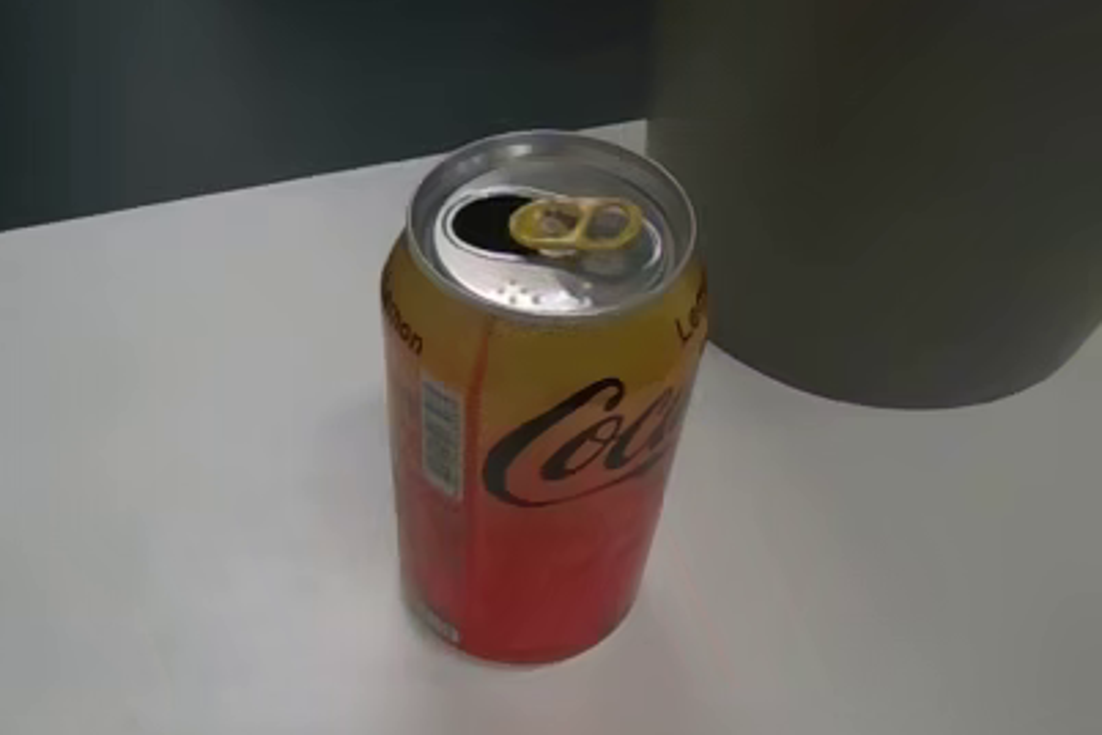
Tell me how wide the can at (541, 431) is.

It measures about 6.1 cm.

